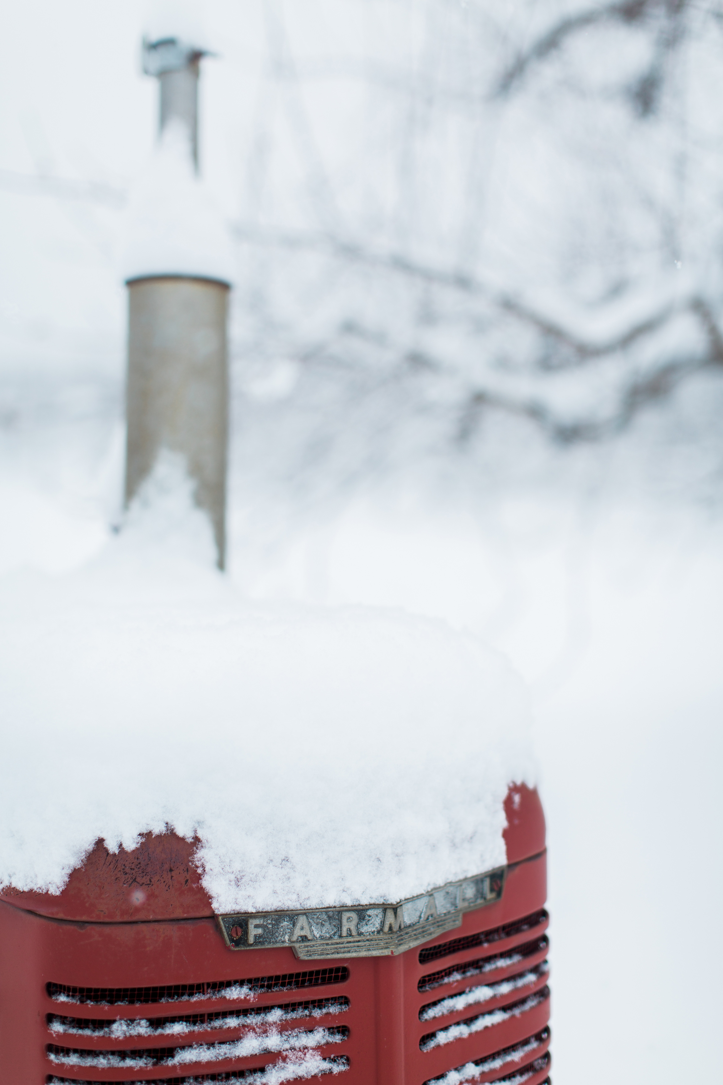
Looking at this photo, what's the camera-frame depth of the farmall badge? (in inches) Depth: 32.9 in.
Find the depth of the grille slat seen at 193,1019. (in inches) The grille slat seen at 193,1019 sits about 32.9 in away.
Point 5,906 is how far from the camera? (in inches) Approximately 33.2 in.
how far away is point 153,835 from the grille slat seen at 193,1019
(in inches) They're about 5.8 in apart.
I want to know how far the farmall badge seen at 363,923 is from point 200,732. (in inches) Somewhere around 7.5 in.
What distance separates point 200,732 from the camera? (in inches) Depth: 33.0 in.
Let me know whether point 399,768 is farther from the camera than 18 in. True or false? True.
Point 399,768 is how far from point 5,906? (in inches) ~12.6 in
